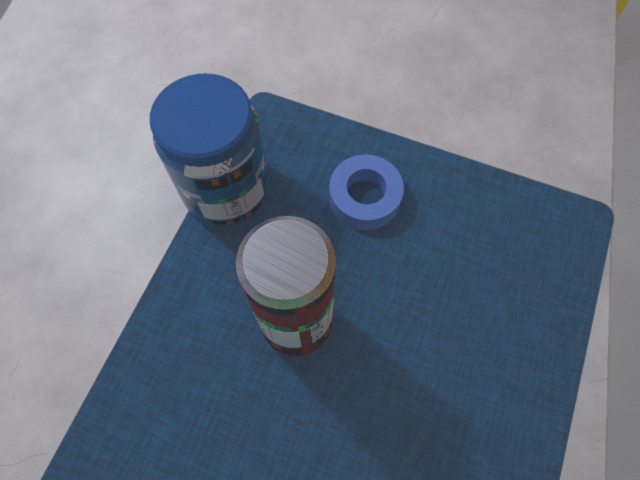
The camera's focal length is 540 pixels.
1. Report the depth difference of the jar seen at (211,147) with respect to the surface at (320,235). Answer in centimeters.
5.8 cm
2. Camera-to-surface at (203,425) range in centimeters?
37.9 cm
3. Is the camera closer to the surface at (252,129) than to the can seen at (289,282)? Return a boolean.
False
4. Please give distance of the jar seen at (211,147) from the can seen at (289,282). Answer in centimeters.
11.9 cm
